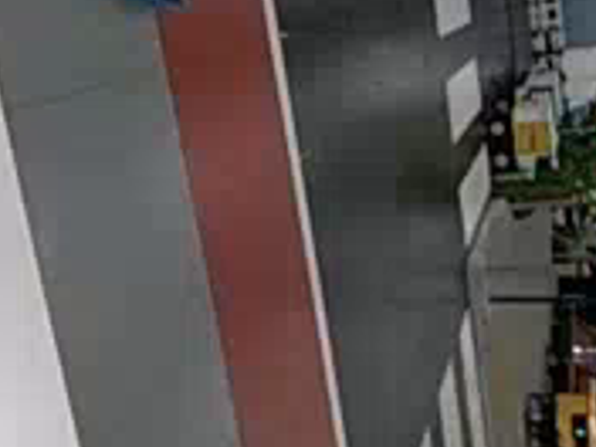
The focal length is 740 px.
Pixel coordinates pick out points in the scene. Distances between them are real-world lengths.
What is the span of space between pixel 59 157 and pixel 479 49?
7.344 metres

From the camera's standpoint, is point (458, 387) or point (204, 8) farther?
point (458, 387)

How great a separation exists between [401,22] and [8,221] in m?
4.919

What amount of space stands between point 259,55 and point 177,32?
2.076 feet

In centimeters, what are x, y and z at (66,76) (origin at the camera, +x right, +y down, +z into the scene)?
(-55.4, -35.2, 167.8)

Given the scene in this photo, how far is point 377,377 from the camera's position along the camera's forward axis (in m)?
4.013

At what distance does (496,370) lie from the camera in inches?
292.24

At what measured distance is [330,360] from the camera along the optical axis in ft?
10.892

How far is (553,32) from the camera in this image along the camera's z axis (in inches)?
555.04

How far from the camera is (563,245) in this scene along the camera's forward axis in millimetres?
10129

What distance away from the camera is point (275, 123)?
9.497 ft

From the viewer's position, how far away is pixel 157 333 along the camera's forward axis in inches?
79.32

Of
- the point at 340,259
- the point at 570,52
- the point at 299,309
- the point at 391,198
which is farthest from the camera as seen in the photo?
the point at 570,52

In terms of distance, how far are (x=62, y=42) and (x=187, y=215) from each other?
0.702 m

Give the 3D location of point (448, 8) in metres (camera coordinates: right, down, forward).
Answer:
(1.360, -1.982, 6.859)

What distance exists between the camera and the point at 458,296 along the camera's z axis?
245.74 inches

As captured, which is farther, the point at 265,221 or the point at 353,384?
the point at 353,384

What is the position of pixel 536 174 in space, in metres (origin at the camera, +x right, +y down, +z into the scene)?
(2.623, -0.567, 8.615)

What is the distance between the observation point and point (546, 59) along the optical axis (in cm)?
1430.5

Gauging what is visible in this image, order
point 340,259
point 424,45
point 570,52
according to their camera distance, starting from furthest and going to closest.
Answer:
point 570,52
point 424,45
point 340,259

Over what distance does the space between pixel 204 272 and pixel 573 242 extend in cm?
869.7

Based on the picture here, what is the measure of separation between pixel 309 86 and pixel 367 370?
149.7 centimetres

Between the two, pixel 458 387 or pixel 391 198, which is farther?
pixel 458 387
